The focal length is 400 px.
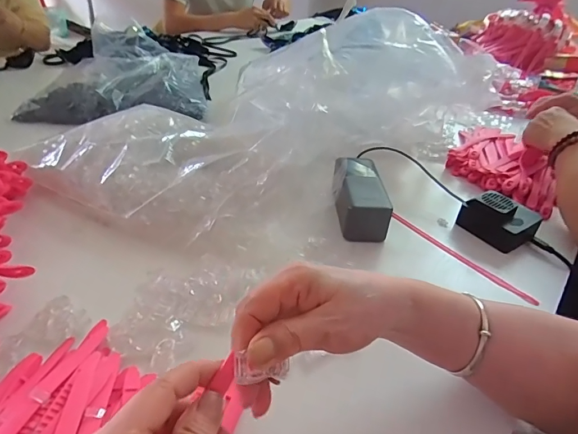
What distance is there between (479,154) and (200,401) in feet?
2.062

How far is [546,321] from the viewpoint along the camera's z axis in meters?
0.305

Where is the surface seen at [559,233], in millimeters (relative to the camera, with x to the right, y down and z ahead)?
(405, 25, 587)

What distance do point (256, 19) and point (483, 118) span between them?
0.962 metres

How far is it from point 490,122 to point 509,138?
87 mm

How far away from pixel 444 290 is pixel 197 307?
22.2cm

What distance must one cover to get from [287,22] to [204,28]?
12.53 inches

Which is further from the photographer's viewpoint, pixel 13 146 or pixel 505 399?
pixel 13 146

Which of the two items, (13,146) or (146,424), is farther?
(13,146)

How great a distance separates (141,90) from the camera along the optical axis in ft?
2.417

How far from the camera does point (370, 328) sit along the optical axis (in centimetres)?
25.2

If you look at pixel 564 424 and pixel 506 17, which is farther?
pixel 506 17

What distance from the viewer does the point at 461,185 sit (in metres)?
0.637

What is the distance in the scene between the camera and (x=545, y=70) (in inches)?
46.77

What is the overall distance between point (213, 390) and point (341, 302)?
89 millimetres

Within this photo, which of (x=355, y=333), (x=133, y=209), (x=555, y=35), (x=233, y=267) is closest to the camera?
(x=355, y=333)

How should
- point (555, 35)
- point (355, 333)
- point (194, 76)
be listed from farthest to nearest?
point (555, 35)
point (194, 76)
point (355, 333)

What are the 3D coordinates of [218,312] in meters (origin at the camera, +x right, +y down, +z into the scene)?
(-0.067, 0.090, 0.378)

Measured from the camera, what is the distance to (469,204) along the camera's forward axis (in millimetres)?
516

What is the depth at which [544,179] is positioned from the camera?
2.125ft

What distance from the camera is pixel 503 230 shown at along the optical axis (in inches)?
19.05

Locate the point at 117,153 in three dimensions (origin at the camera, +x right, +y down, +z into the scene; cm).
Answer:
(-22.5, -8.3, 52.6)

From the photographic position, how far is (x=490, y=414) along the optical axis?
31.2 centimetres
